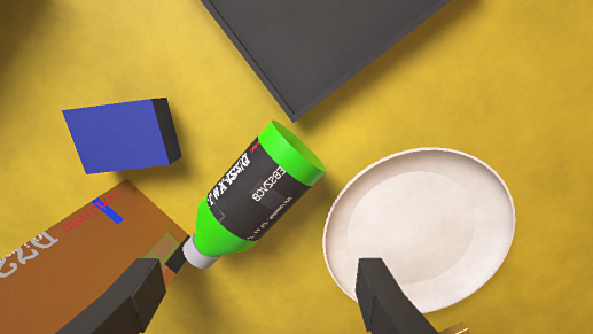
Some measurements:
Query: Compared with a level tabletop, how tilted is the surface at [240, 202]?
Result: 16 deg.
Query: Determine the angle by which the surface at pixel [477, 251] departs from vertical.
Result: 72 deg.
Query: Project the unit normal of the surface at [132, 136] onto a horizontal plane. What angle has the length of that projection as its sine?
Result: 0 deg.
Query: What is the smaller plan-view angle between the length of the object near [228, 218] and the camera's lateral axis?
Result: 48 deg.
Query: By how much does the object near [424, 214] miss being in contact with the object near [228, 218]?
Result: 1.0 inches.
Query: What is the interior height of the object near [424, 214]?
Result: 0.6 inches.
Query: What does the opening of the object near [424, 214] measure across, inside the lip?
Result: 6.4 inches.
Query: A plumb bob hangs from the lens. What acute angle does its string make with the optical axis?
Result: 16 deg.
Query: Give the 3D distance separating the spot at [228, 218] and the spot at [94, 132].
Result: 4.8 inches.
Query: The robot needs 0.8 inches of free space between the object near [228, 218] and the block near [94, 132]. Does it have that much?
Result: Yes.
